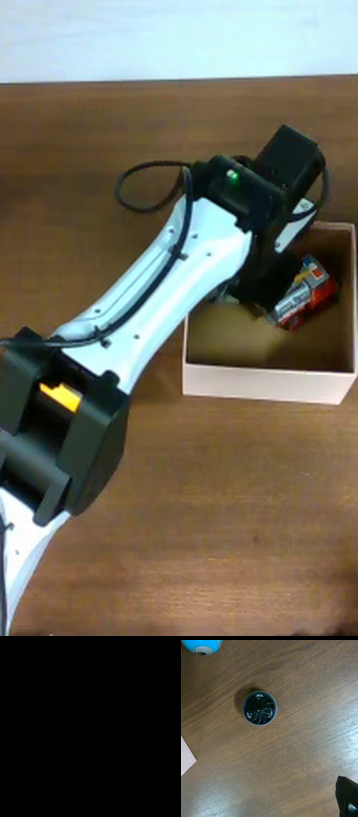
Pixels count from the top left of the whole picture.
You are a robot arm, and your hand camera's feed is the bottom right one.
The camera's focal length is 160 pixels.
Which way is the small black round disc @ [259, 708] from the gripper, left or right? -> Going by the photo, right.
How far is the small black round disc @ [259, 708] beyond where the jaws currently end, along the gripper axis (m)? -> I'd say 0.157 metres.
